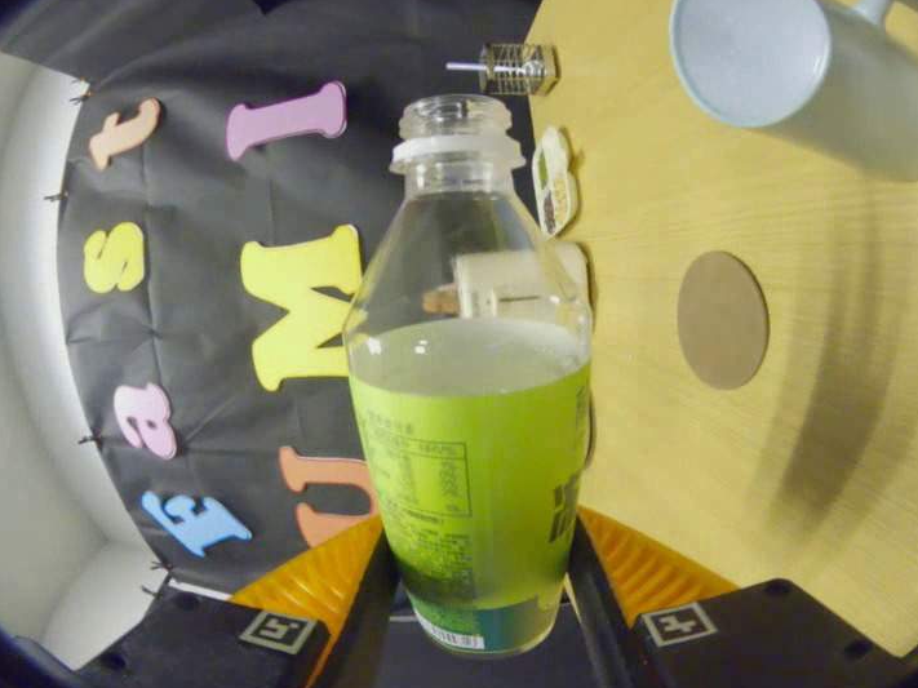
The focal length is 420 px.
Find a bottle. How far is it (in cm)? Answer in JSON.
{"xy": [469, 323], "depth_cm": 8.7}
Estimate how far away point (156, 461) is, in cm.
82.2
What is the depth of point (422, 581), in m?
0.106
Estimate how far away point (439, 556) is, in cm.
9.8
